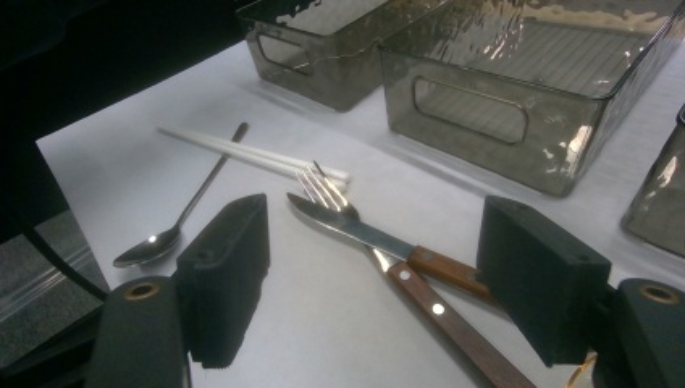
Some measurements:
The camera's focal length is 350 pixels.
> What's the depth to the knife at column 380, row 240? [centimetres] Digits only.
22.4
> Is the surface at column 580, row 54 more remote from the camera than the surface at column 218, row 290? True or false?
true
> The surface at column 632, row 20 vs the surface at column 220, row 238: is the first one farther from the camera? True or false?
true
